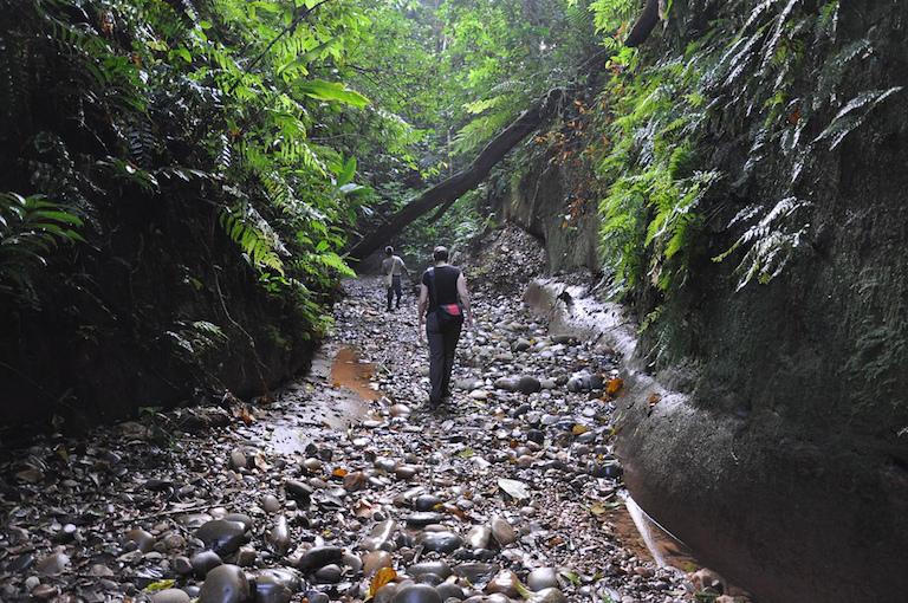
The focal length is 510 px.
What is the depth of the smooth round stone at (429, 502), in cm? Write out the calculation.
Opposite edges: (414, 502), (441, 502)
Real span ≈ 18.8 cm
Apparent span = 441 - 414 = 27 px
Distance = focal length × real span / apparent span = 510 × 18.8 / 27 = 355.1 cm
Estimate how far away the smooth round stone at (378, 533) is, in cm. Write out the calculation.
Opposite edges: (392, 519), (365, 550)
Real span ≈ 24.9 cm
Apparent span = √((392 - 365)² + (550 - 519)²) = 41 px
Distance = focal length × real span / apparent span = 510 × 24.9 / 41 = 309.7 cm
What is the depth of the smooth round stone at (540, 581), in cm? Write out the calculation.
Opposite edges: (526, 581), (558, 581)
Real span ≈ 17.2 cm
Apparent span = 558 - 526 = 32 px
Distance = focal length × real span / apparent span = 510 × 17.2 / 32 = 274.1 cm
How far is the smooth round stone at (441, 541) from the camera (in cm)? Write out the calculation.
Opposite edges: (420, 541), (462, 543)
Real span ≈ 24.7 cm
Apparent span = √((462 - 420)² + (543 - 541)²) = 42 px
Distance = focal length × real span / apparent span = 510 × 24.7 / 42 = 299.9 cm
